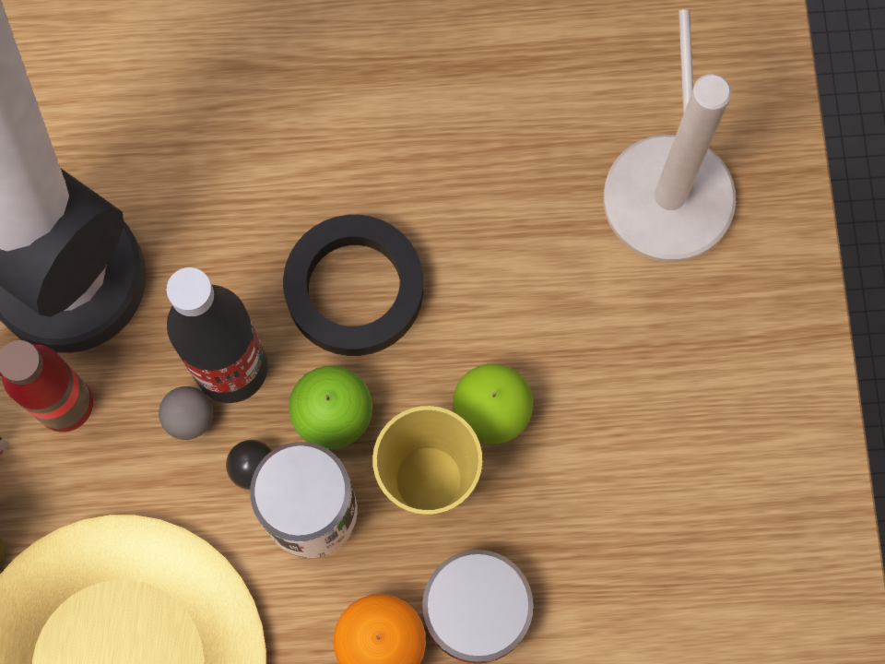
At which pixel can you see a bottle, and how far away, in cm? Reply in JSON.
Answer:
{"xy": [45, 385], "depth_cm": 121.4}

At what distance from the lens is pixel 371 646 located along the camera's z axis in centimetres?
122.0

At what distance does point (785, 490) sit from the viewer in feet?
4.312

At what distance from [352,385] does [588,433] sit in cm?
19.8

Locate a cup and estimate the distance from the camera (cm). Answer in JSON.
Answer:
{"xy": [427, 460], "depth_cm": 131.6}

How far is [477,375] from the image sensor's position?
128.4 centimetres

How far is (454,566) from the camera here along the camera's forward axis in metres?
1.264

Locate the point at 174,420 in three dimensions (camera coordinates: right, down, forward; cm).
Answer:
(-21.0, 7.0, 128.8)

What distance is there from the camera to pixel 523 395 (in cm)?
128.2

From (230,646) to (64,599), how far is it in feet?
0.450

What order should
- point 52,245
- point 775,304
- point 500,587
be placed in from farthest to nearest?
point 775,304 → point 500,587 → point 52,245

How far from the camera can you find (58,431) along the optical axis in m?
1.322

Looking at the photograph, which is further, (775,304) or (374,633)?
(775,304)

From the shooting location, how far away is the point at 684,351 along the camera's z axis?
134.3 centimetres

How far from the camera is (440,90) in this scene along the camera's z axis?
4.595 ft

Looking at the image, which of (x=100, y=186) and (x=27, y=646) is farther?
(x=100, y=186)

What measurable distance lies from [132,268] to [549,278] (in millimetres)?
341

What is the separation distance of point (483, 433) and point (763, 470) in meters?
0.231

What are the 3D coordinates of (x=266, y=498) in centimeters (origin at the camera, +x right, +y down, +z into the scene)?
(-12.8, 12.2, 120.2)
